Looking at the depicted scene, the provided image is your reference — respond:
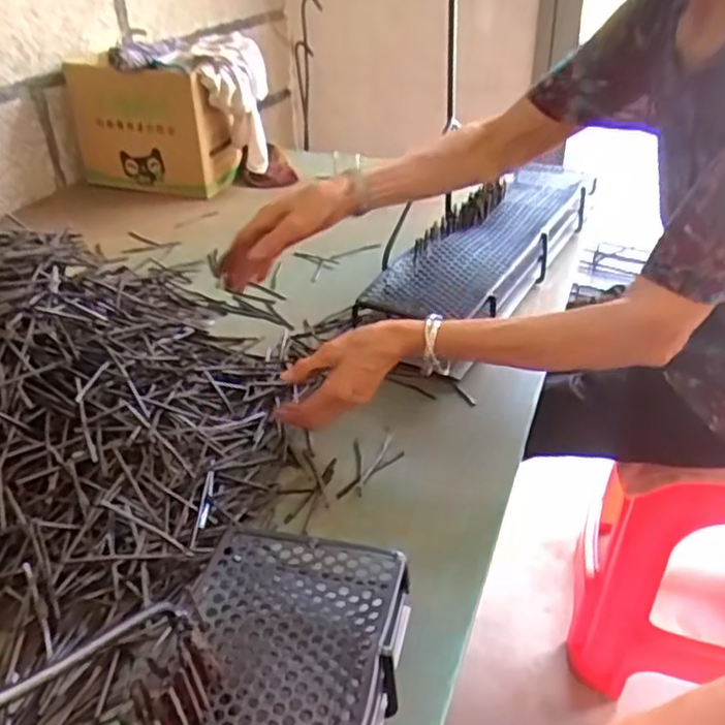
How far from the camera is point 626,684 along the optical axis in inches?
45.57

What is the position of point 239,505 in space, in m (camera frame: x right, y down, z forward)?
(-0.118, 0.137, 0.685)

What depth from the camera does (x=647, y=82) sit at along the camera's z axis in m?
0.866

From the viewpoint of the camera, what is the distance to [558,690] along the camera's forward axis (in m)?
1.199

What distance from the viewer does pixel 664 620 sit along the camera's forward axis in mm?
1324

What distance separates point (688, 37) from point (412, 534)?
2.146 ft

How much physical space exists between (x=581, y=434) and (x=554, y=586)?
56.6 cm

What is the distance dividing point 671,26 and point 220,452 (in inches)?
26.20

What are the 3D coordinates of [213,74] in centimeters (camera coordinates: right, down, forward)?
(-28.6, -55.1, 137.6)

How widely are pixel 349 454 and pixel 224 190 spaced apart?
923 mm

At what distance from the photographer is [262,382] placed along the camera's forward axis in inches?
33.89

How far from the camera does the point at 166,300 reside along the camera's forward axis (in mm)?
1079

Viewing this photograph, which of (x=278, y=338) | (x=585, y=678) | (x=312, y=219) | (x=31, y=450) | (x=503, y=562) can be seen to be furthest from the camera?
(x=503, y=562)

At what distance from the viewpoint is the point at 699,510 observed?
99.0 cm

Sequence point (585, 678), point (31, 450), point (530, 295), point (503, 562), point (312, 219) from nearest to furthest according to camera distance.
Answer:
1. point (31, 450)
2. point (312, 219)
3. point (530, 295)
4. point (585, 678)
5. point (503, 562)

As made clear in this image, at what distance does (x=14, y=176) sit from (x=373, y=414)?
105.0cm

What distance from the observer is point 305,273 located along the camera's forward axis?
3.892 feet

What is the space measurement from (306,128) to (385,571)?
7.239ft

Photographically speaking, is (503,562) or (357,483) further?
(503,562)

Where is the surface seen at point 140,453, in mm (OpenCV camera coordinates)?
(-213, 88, 689)

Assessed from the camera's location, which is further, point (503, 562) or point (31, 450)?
point (503, 562)

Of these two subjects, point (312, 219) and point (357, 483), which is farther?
point (312, 219)

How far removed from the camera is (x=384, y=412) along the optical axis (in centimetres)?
82.4
